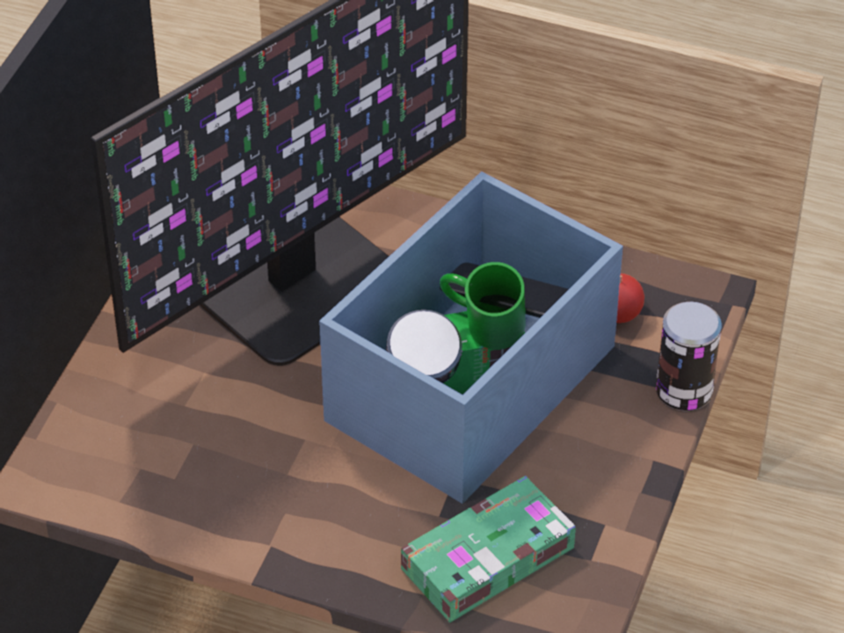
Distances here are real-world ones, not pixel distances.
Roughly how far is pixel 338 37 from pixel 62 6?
321 millimetres

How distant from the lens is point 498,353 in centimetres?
283.9

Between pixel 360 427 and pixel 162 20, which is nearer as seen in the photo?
pixel 360 427

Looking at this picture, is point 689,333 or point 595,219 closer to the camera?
point 689,333

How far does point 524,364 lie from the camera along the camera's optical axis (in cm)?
272.9

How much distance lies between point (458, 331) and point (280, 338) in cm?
24.8

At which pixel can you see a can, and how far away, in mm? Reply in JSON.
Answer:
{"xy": [687, 356], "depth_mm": 2789}

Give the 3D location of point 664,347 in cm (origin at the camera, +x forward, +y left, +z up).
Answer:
(280.8, -27.5, -3.5)

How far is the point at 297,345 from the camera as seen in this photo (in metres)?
2.919

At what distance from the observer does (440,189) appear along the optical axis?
11.117ft

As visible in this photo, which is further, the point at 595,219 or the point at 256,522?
the point at 595,219

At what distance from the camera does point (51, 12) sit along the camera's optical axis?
2797mm

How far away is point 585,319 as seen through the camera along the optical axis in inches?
110.94

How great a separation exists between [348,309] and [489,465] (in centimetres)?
23.8

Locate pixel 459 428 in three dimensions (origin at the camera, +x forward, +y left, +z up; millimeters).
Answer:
(2680, -41, -122)

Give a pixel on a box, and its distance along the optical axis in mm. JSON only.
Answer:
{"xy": [487, 549], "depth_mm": 2677}

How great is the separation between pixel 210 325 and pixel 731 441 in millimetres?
929

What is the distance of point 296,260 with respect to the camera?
2.963m

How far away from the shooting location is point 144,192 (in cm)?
267.0
